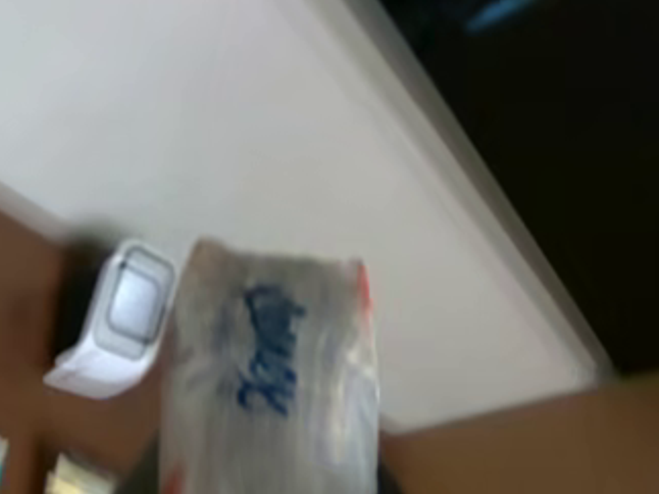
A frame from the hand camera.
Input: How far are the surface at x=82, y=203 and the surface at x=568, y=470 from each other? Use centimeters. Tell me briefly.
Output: 80.8 cm
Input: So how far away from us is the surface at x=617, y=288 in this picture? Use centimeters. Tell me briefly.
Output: 93.5 cm from the camera.
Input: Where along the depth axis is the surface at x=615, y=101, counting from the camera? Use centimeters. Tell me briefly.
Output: 65.4 cm from the camera.
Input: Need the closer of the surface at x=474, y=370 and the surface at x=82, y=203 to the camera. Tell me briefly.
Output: The nearer one is the surface at x=82, y=203.
